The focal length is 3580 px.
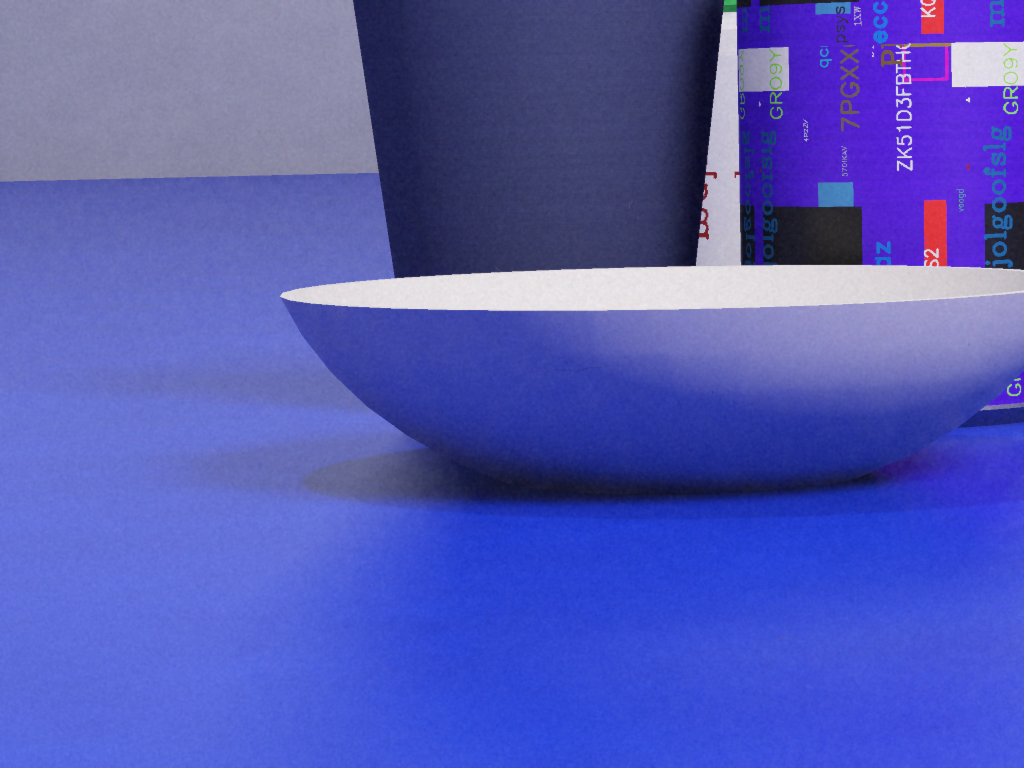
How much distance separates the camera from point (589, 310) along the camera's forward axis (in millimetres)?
636

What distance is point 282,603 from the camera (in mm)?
543

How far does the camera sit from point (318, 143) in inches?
149.83

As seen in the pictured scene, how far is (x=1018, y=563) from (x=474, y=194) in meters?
0.282

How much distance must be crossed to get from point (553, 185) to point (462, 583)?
0.274 meters

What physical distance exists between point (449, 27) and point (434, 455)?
0.113 m

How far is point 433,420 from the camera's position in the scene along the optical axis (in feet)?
2.215

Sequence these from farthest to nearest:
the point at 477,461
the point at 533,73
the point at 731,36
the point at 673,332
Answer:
the point at 731,36 → the point at 533,73 → the point at 477,461 → the point at 673,332

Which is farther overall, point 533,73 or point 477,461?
point 533,73

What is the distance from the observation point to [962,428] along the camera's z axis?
799 mm

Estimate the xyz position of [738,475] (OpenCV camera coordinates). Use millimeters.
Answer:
(42, 17, 670)

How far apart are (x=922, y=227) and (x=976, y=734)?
38.1cm

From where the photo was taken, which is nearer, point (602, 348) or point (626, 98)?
point (602, 348)

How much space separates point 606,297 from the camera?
784 mm

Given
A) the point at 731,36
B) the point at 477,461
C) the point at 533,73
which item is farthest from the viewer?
the point at 731,36

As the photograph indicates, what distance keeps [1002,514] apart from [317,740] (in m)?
0.238

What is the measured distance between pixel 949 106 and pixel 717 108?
240 millimetres

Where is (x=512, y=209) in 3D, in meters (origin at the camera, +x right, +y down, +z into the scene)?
(0.000, -0.040, 0.826)

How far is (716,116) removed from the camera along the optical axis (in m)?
1.027

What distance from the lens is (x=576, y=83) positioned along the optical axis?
0.820m

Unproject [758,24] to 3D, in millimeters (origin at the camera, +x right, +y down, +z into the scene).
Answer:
(56, -81, 809)

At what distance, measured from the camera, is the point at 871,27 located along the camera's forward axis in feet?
2.590
